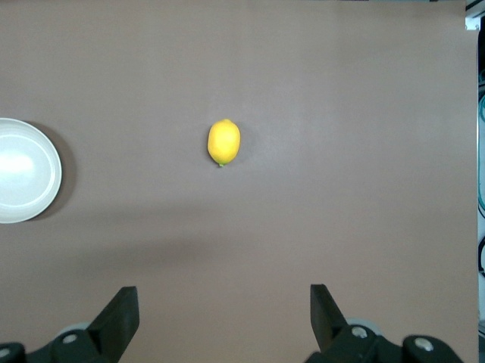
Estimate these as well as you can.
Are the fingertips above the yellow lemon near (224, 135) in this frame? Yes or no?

No

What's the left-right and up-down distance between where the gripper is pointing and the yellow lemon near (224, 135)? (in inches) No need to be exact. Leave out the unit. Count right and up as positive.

(-1, +4)

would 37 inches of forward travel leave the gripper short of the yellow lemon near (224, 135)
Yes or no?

No

